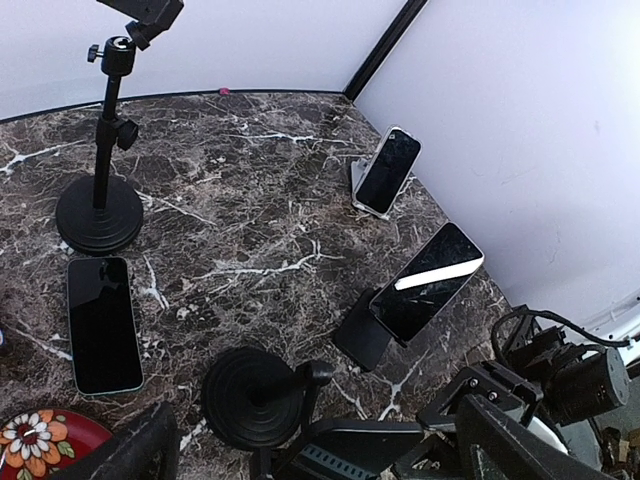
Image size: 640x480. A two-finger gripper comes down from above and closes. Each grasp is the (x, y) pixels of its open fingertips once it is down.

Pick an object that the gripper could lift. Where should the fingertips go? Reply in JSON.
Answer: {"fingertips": [[60, 328], [141, 320]]}

